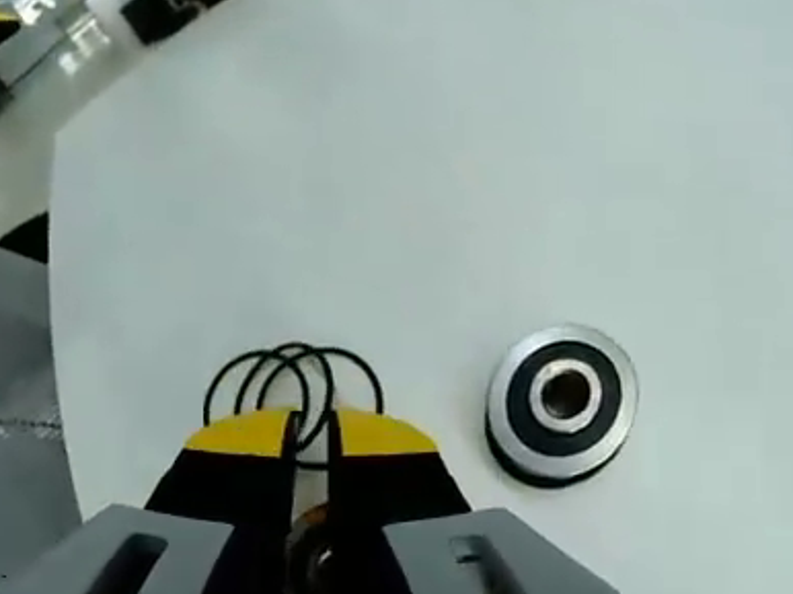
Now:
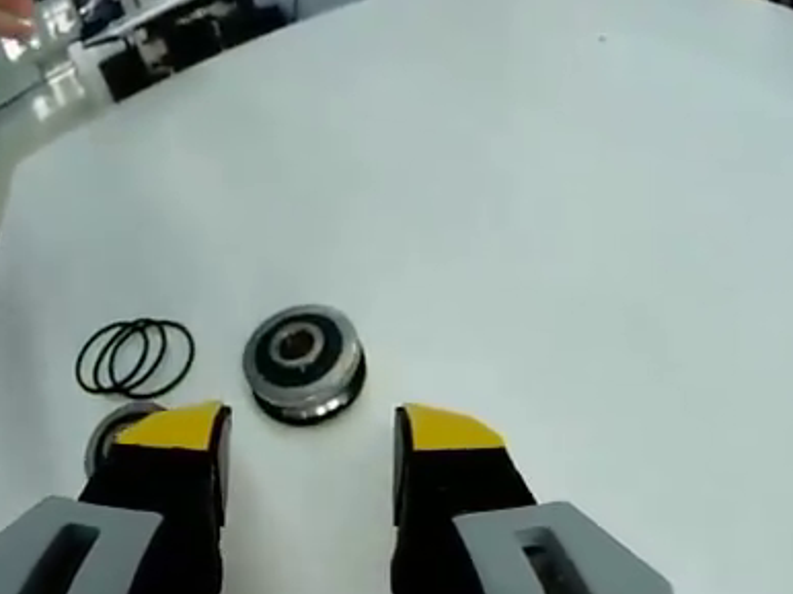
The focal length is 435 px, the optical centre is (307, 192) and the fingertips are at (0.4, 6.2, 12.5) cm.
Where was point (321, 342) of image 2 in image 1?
[593, 391]
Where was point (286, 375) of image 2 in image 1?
[554, 443]
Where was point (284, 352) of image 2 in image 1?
[547, 411]
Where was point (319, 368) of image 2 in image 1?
[595, 435]
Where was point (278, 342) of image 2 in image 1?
[529, 395]
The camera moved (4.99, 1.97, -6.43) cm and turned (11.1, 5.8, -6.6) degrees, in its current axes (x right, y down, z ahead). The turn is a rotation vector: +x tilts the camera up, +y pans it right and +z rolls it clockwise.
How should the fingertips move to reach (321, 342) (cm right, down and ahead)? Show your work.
Same point in image 1: (593, 391)
Lens distortion: too large to triangulate
Estimated depth ≈ 14.2 cm
Right of the camera ≈ 0.5 cm
Down from the camera ≈ 5.1 cm
From the fingertips = (right, down, depth) - fingertips = (0.5, 5.1, 14.2) - (0.4, 6.2, 12.5) = (0.1, -1.1, 1.7) cm
Is that point where the fingertips would close? no
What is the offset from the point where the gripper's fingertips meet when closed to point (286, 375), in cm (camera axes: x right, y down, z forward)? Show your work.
Same point in image 1: (554, 443)
Lens distortion: too large to triangulate
Estimated depth ≈ 13.5 cm
Right of the camera ≈ -0.7 cm
Down from the camera ≈ 6.1 cm
From the fingertips = (right, down, depth) - fingertips = (-0.7, 6.1, 13.5) - (0.4, 6.2, 12.5) = (-1.1, -0.1, 1.0) cm
Is that point where the fingertips would close? maybe
